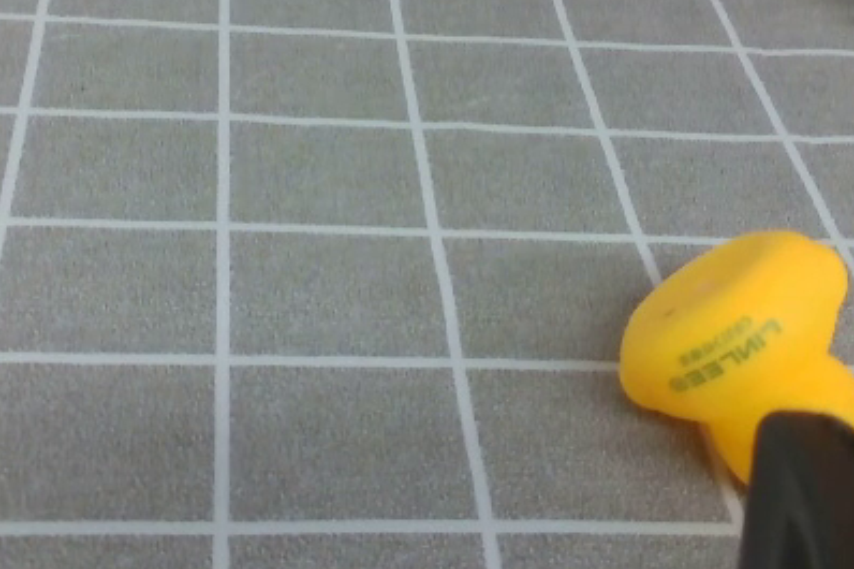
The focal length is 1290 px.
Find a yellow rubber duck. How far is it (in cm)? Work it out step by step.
Location: (741, 342)
Edges: (638, 405), (837, 318)
Size in pixels = sqrt((837 - 638)^2 + (405 - 318)^2) = 217 px
Real size ≈ 4.0 cm
Depth = focal length * real size / size in pixels = 1290 * 4.0 / 217 = 23.8 cm
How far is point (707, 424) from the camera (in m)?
0.260
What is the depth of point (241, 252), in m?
0.288
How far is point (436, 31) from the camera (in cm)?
36.6
